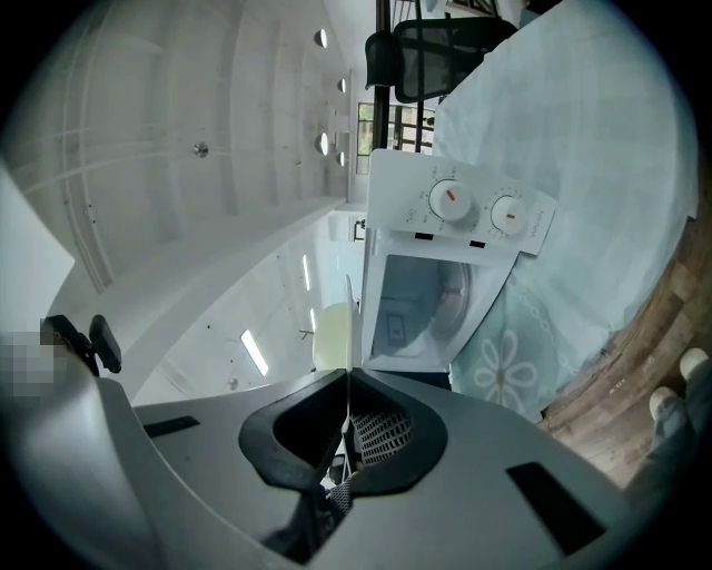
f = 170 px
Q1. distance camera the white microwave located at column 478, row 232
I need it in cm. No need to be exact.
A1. Roughly 16 cm.

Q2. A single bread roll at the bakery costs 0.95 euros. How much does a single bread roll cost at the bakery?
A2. A single bread roll costs 0.95 euros.

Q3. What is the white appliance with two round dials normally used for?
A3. It is normally used for heating food.

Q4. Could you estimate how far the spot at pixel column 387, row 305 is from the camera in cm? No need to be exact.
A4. About 56 cm from the camera.

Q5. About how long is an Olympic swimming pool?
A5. 50 metres

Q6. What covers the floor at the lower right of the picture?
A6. Wood-look flooring

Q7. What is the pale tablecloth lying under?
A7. The pale tablecloth is under the white microwave.

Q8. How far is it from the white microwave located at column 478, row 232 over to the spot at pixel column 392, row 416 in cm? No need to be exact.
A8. Best guess: 20 cm.

